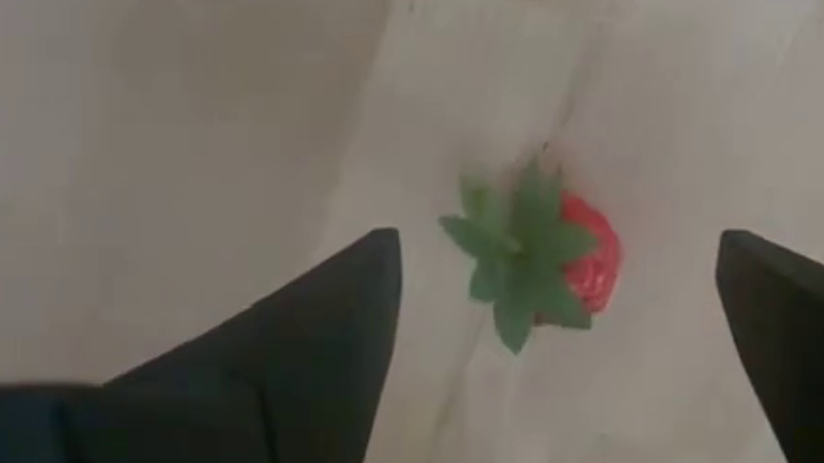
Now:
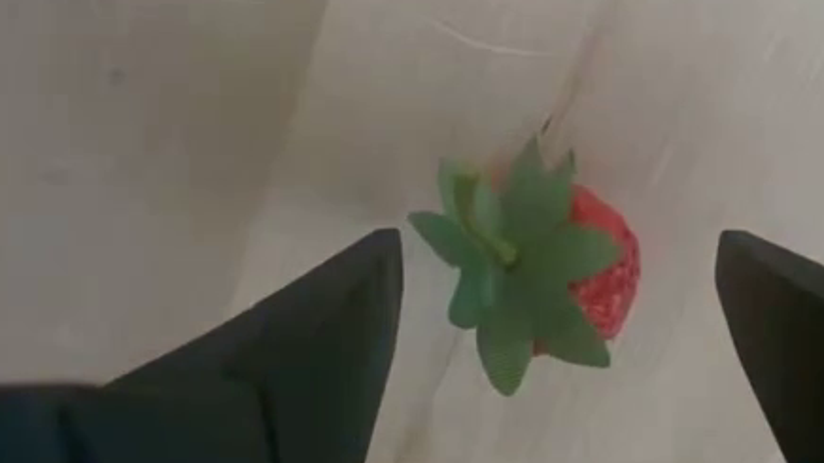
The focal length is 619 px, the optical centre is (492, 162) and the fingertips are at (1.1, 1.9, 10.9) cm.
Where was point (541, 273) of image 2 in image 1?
[540, 261]
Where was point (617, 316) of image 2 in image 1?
[601, 293]
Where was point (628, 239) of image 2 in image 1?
[609, 233]
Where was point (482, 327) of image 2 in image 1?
[497, 303]
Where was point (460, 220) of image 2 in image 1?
[474, 220]
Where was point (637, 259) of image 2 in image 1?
[619, 248]
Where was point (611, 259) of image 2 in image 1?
[594, 249]
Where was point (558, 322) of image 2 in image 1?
[553, 298]
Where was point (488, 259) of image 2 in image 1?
[499, 251]
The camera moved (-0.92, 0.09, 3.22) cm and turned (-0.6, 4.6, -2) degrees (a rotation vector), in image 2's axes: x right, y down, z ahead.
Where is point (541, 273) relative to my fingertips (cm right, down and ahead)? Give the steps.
Same point in image 1: (540, 261)
Lens distortion: small
Without the rotation = (540, 261) rotated by (0.6, -4.6, 2) degrees = (487, 255)
Shift in x = 487 − 541 = -54 px
Pixels from centre = 487 − 492 = -5 px
Depth = (focal length × move right − pixels from centre × move ahead) / shift = (619 × (-0.92) − (-5) × 3.22) / (-54) = (-569.48 − (-16.1)) / (-54) = -553.38 / (-54) = 10.2 cm
Right of the camera = (x − centre x) × depth / focal length = (541 − 492) × 10.2 / 619 = 0.8 cm
Down from the camera = (y − centre y) × depth / focal length = (273 − 162) × 10.2 / 619 = 1.8 cm
From the fingertips = (right, down, depth) − fingertips = (0.8, 1.8, 10.2) − (1.1, 1.9, 10.9) = (-0.3, -0.1, -0.7) cm
Between the fingers? yes
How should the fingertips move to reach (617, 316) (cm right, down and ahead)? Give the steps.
Same point in image 1: (601, 293)
Lens distortion: small
Without the rotation = (601, 293) rotated by (0.6, -4.6, 2) degrees = (546, 288)
Shift in x = 546 − 617 = -71 px
Pixels from centre = 546 − 492 = 54 px
Depth = (focal length × move right − pixels from centre × move ahead) / shift = (619 × (-0.92) − 54 × 3.22) / (-71) = (-569.48 − 173.88) / (-71) = -743.36 / (-71) = 10.5 cm
Right of the camera = (x − centre x) × depth / focal length = (617 − 492) × 10.5 / 619 = 2.1 cm
Down from the camera = (y − centre y) × depth / focal length = (316 − 162) × 10.5 / 619 = 2.6 cm
From the fingertips = (right, down, depth) − fingertips = (2.1, 2.6, 10.5) − (1.1, 1.9, 10.9) = (1.0, 0.7, -0.4) cm
Between the fingers? yes
